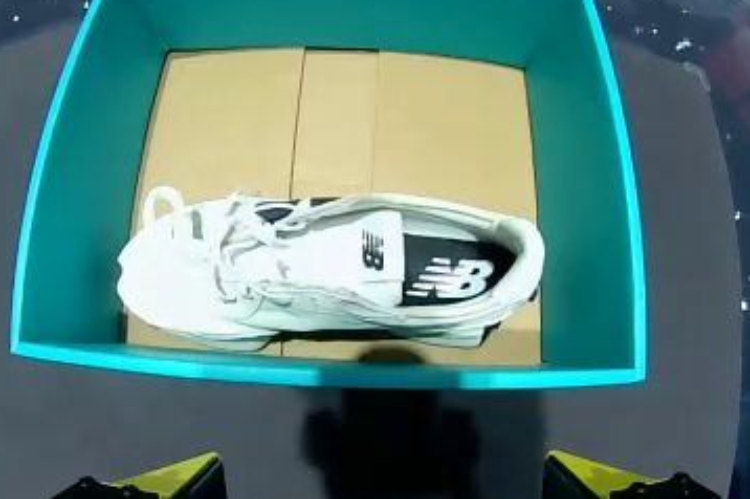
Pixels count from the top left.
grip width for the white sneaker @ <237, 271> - 75 millimeters
